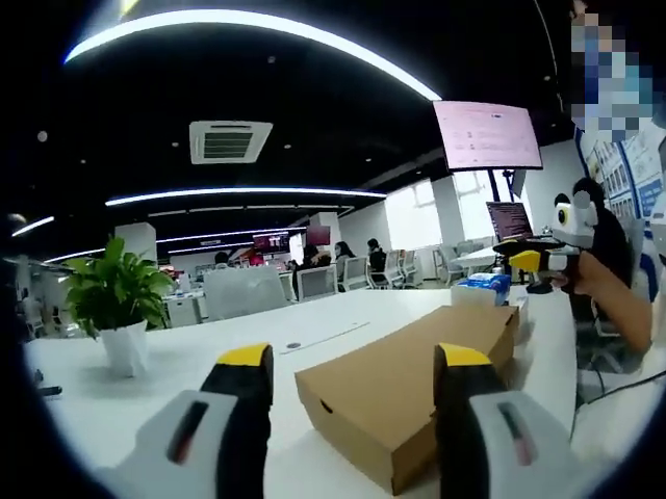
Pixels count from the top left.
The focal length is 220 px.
[request] What's the depth of the spot at column 485, row 147 in this frame in meters? Leave out the unit.
[reply] 0.81
[request] Tell me if the spot at column 459, row 97 is nearer to the camera than 1.2 metres. Yes or no?
[reply] No
[request] How far is the spot at column 403, row 300 from me, looking through this camera in meters? Leave out the unit.
[reply] 0.87
[request] If you measured straight from the spot at column 478, row 212 to the spot at column 287, row 163 with a ruler, what would you get in meters? Leave out the unit.
[reply] 4.05
[request] Going by depth from the camera, is the spot at column 472, row 369 the nearer one relative to the spot at column 287, row 163? Yes or no?
[reply] Yes
